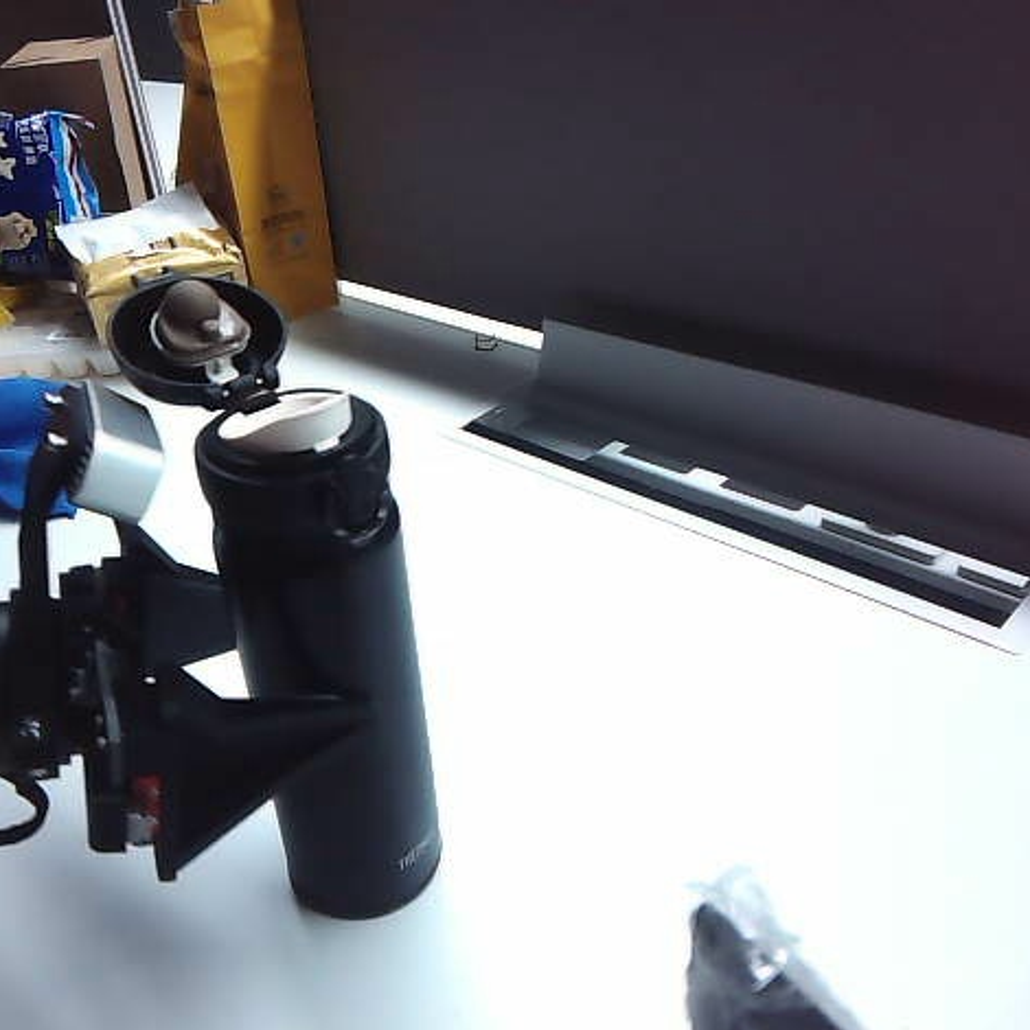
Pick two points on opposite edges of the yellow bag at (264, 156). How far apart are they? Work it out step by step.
Real size ~ 13.9 cm
Edges: (177, 168), (318, 149)
Size in the image = sqrt((318 - 177)**2 + (168 - 149)**2) = 142 px
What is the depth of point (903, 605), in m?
0.514
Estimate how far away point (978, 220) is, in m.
0.536
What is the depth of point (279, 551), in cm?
30.5
